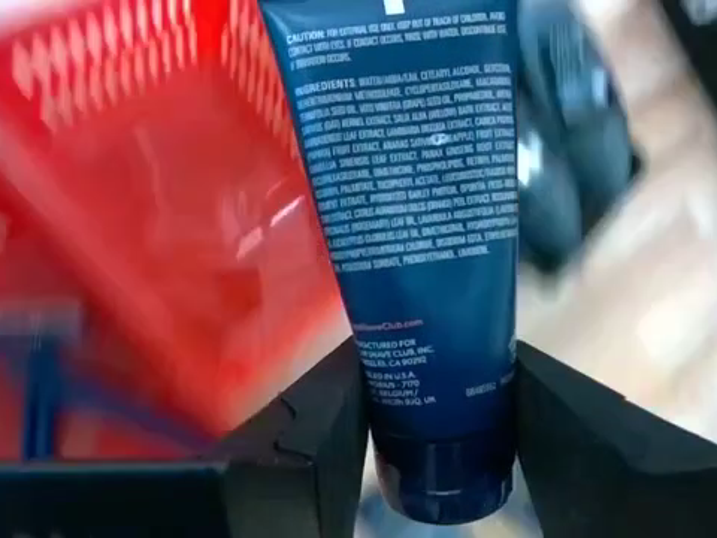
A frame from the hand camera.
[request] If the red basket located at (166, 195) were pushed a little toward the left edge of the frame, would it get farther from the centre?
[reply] Yes
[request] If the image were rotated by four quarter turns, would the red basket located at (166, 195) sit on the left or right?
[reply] Left
